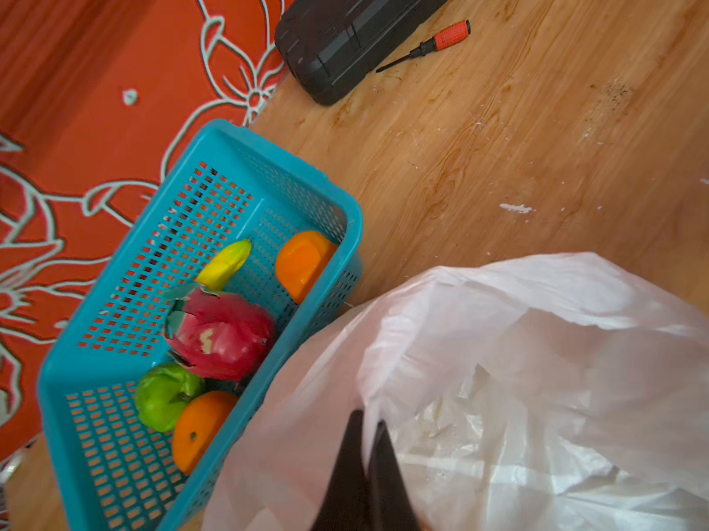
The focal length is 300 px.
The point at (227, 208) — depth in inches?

The camera is separated from the point at (227, 208) by 16.1 inches.

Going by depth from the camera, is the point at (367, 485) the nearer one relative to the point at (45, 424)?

Yes

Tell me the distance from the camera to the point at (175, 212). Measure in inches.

The point at (175, 212) sits 14.7 inches from the camera.

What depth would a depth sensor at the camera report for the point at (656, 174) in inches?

The point at (656, 174) is at a depth of 9.6 inches.

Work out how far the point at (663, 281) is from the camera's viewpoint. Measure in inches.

The photo places the point at (663, 281) at a depth of 8.8 inches.

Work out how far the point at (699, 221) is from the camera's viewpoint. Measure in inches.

The point at (699, 221) has a depth from the camera of 8.8 inches.

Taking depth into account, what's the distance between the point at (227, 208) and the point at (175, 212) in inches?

The distance of the point at (227, 208) from the point at (175, 212) is about 2.4 inches.

